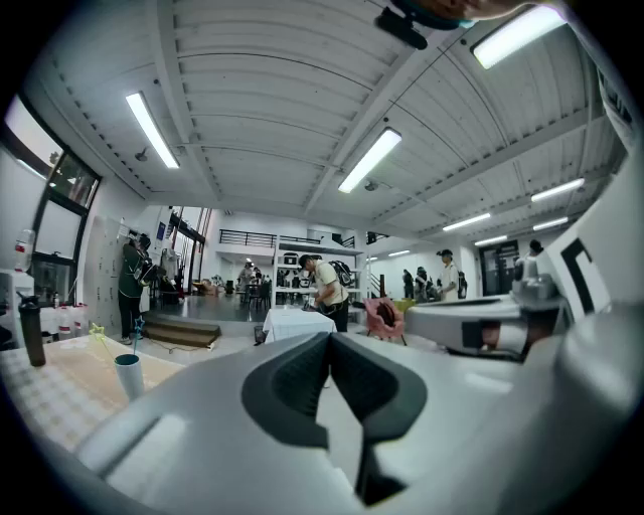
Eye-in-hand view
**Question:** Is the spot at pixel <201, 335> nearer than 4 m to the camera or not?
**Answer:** Yes.

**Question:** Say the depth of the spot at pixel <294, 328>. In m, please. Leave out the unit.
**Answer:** 1.34

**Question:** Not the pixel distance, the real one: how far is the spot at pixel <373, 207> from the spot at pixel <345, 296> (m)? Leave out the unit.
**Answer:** 2.41

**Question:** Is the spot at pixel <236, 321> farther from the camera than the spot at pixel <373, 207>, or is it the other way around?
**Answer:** spot at pixel <373, 207>

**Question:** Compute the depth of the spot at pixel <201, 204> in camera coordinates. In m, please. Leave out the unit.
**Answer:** 2.63

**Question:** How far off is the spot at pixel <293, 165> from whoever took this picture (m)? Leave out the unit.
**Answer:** 2.14

